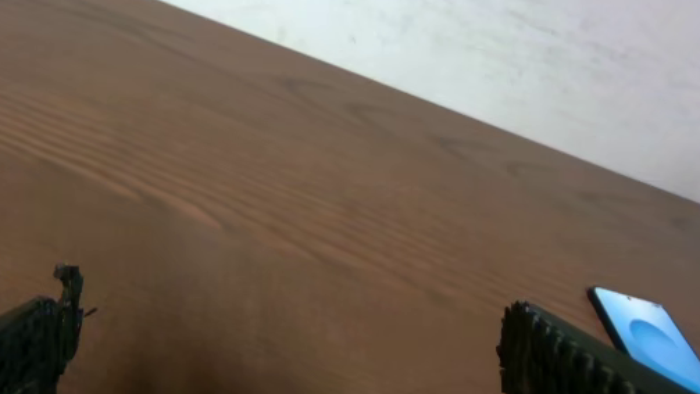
The arm's lateral step to align the jaws with the phone is twenty-nine centimetres to the right.
Projected onto the approach axis, the distance from the fingertips to the phone comes to twenty centimetres.
In the eye-in-hand camera, the up/down gap between the gripper's aim and the phone is twenty-one centimetres down.
